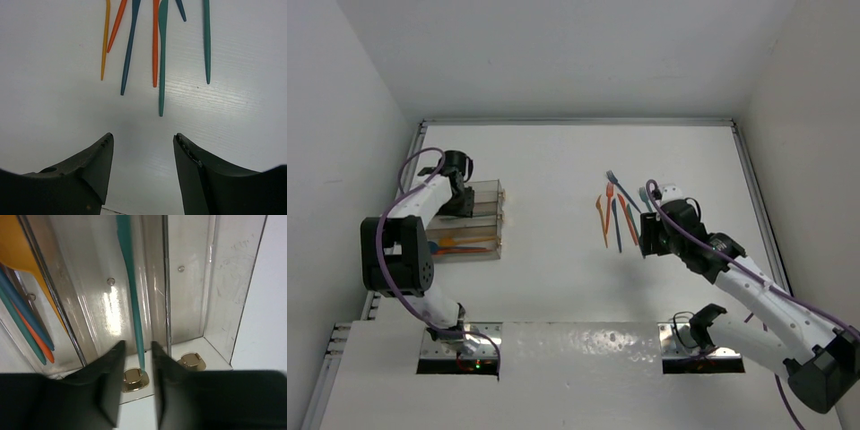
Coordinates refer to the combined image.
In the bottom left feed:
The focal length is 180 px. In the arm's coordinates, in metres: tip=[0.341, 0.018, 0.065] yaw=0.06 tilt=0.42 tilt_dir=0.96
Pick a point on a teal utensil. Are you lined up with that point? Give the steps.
Teal utensil: at (130, 281)
Where the gripper would land: (124, 310)
Gap right in the image ≈ 0.007 m
Gap up in the image ≈ 0.037 m
Image right, in the arm's axes = (cos(yaw), sin(yaw)) = (cos(0.06), sin(0.06)) = (0.998, 0.060)
Image up, in the arm's axes = (-sin(yaw), cos(yaw)) = (-0.060, 0.998)
Move = gap right * image right + gap up * image up = 0.007 * (0.998, 0.060) + 0.037 * (-0.060, 0.998) = (0.005, 0.037) m
Goal = tip + move = (0.341, 0.018) + (0.005, 0.037) = (0.346, 0.055) m
Distance to move = sqrt(0.005^2 + 0.037^2) = 0.037 m
Lined up (within 0.02 m)? 0.037 >= 0.02, so no
